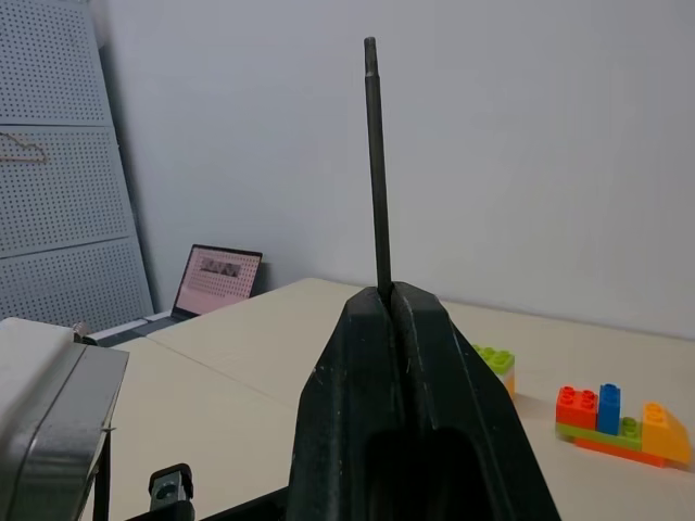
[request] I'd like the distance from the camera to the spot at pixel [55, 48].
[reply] about 1.087m
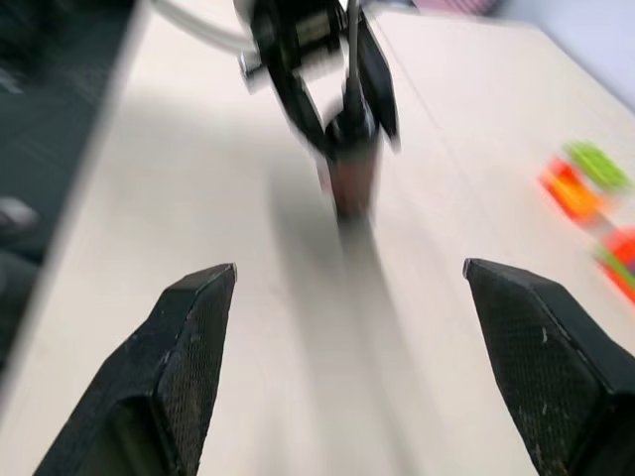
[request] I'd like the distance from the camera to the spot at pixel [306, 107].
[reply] about 0.222m
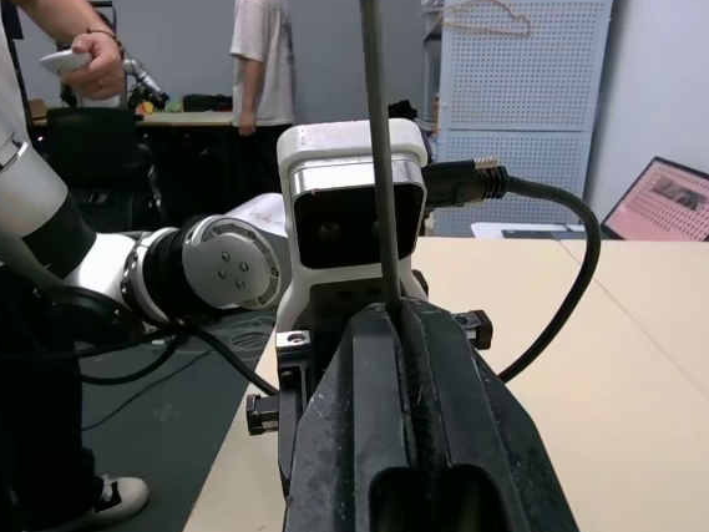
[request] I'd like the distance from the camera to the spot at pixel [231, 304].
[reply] about 0.299m
